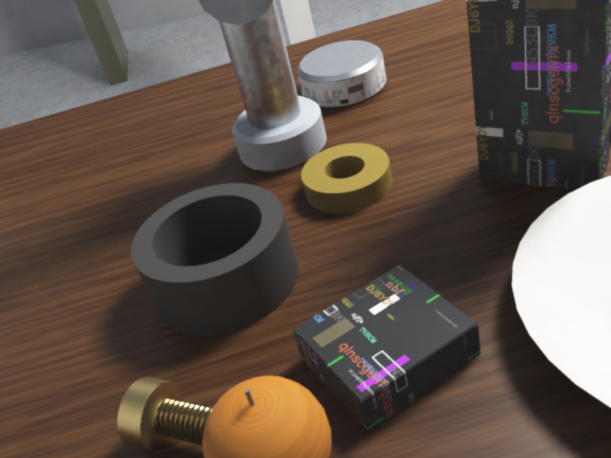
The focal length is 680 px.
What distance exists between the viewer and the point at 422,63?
695 mm

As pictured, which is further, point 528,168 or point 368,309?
point 528,168

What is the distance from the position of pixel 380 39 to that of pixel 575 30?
37.2cm

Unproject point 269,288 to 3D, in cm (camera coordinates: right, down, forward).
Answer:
(-2.3, 3.9, 44.2)

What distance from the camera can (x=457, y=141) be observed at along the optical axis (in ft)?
1.860

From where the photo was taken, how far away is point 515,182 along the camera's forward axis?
1.654 feet

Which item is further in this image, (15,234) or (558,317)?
(15,234)

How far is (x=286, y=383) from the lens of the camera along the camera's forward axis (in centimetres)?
33.3

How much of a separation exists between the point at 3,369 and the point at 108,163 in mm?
260

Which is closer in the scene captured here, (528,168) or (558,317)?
(558,317)

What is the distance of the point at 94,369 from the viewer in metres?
0.445

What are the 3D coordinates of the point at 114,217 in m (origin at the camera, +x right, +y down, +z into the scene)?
(-0.165, -0.010, 0.588)

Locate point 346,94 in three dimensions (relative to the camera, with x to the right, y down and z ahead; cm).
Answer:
(3.8, -12.7, 64.2)

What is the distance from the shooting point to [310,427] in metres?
0.317

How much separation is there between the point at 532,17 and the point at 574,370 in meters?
0.218

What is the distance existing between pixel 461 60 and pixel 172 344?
0.416m

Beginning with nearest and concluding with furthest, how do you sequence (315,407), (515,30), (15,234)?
(315,407) → (515,30) → (15,234)

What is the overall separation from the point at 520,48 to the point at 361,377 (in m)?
0.236

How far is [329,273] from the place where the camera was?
1.542ft

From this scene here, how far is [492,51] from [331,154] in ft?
0.520

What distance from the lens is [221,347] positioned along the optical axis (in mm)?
436

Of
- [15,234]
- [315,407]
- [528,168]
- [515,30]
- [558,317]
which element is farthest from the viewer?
[15,234]

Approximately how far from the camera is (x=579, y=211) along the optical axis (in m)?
0.436
